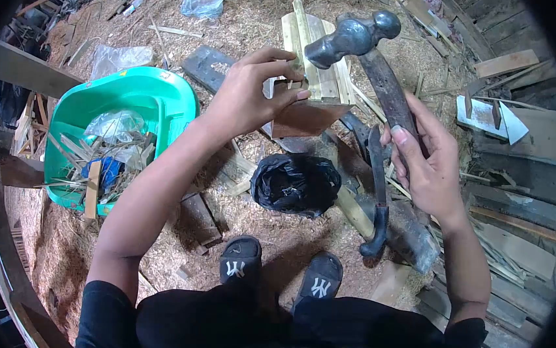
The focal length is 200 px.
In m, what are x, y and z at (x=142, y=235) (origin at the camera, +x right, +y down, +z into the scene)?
(-0.175, 0.079, 0.207)

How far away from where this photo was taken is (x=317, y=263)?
52.6 cm

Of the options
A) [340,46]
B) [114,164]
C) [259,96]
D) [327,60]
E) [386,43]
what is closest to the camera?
[340,46]

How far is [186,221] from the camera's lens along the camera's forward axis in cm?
55.1

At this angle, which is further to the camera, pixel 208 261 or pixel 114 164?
pixel 208 261

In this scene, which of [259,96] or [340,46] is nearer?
[340,46]

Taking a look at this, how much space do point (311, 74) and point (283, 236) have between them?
1.430 feet

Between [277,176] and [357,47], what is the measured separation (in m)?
0.400

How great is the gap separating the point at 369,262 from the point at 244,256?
38.6 cm

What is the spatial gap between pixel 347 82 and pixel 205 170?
0.431 m

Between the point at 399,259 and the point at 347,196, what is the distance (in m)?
0.319

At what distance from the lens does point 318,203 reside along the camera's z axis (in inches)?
18.88

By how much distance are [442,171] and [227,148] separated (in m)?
0.501

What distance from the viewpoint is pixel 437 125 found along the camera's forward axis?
0.477ft

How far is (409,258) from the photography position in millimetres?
494

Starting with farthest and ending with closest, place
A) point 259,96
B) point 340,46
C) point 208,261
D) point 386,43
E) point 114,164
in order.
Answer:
point 386,43, point 208,261, point 114,164, point 259,96, point 340,46

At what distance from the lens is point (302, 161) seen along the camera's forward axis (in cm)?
49.0

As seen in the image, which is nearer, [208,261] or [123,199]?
[123,199]

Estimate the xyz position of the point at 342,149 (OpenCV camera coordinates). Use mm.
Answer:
(169, -64, 503)

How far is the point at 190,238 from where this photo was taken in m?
0.548

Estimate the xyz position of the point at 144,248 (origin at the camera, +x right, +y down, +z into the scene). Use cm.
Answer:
(-18.9, 10.4, 22.4)

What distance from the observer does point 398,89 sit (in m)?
0.157

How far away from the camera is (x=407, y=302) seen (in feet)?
1.687
